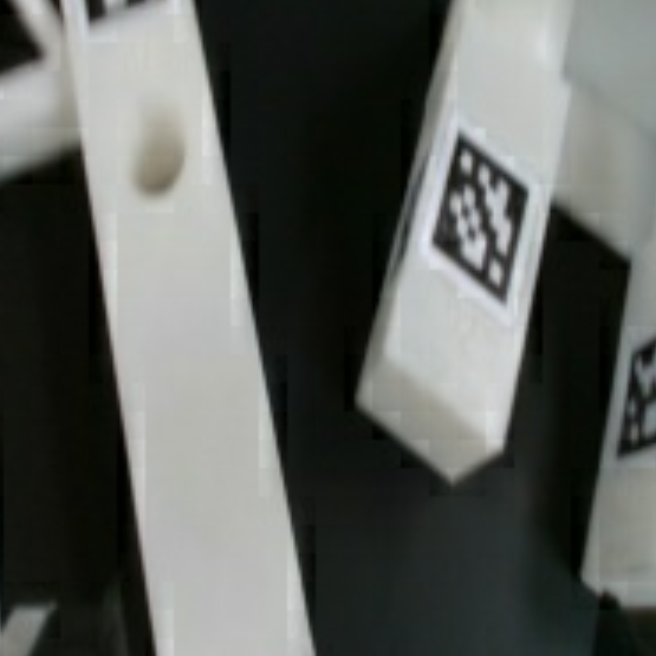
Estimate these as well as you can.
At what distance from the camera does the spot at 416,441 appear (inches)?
5.9 in
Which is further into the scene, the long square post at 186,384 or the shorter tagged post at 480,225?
the shorter tagged post
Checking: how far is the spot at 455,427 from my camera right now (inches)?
5.3 in
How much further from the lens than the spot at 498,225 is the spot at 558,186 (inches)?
1.3 in
